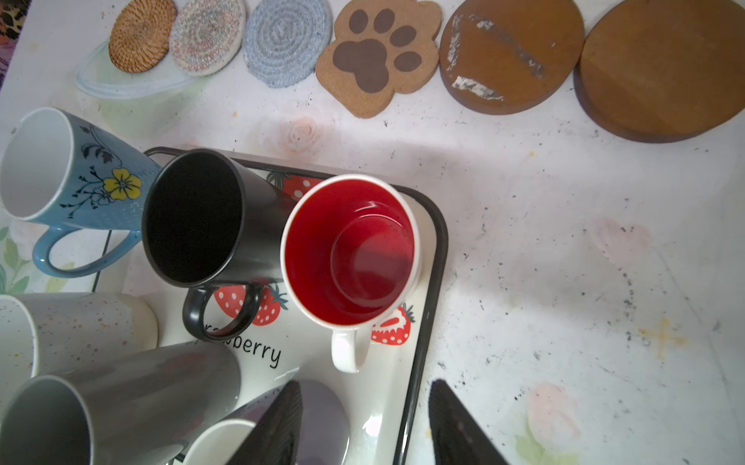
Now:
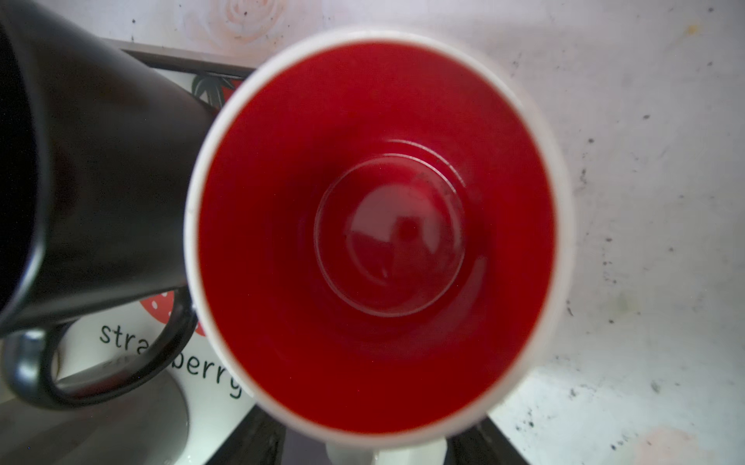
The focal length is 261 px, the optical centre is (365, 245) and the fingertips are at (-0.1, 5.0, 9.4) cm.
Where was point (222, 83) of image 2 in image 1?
[284, 175]
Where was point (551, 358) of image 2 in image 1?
[473, 338]
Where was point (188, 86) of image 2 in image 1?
[265, 176]
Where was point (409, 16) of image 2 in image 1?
[386, 143]
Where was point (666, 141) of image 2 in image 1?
[526, 209]
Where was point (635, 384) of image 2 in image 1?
[525, 354]
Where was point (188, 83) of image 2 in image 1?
[266, 175]
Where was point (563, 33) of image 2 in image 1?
[467, 153]
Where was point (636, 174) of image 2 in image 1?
[512, 227]
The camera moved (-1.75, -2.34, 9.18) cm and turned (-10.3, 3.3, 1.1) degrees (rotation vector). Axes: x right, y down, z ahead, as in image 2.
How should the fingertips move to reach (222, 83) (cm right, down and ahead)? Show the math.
Match in image 1: (284, 175)
Lens distortion: small
Without the rotation = (284, 175) rotated by (10.3, -3.3, -1.1) degrees = (259, 121)
Parallax in y = 121 - 83 = 38 px
Pixels from centre = 121 - 245 = -124 px
Depth = (focal length * move down - pixels from centre * move ahead) / parallax = (261 * (-2.34) - (-124) * 9.18) / 38 = (-610.74 - (-1138.32)) / 38 = 527.58 / 38 = 13.9 cm
Right of the camera ~ -7.6 cm
Down from the camera ~ -8.1 cm
From the fingertips = (right, down, depth) - fingertips = (-7.6, -8.1, 13.9) - (-0.1, 5.0, 9.4) = (-7.5, -13.1, 4.5) cm
Between the fingers? no
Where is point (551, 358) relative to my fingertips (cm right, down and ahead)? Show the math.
Match in image 1: (473, 338)
Lens distortion: small
Without the rotation = (473, 338) rotated by (10.3, -3.3, -1.1) degrees = (453, 285)
Parallax in x = 453 - 551 = -98 px
Pixels from centre = 453 - 365 = 88 px
Depth = (focal length * move right - pixels from centre * move ahead) / parallax = (261 * (-1.75) - 88 * 9.18) / (-98) = (-456.75 - 807.84) / (-98) = -1264.59 / (-98) = 12.9 cm
Right of the camera ~ 9.2 cm
Down from the camera ~ 5.2 cm
From the fingertips = (right, down, depth) - fingertips = (9.2, 5.2, 12.9) - (-0.1, 5.0, 9.4) = (9.3, 0.2, 3.5) cm
Between the fingers? no
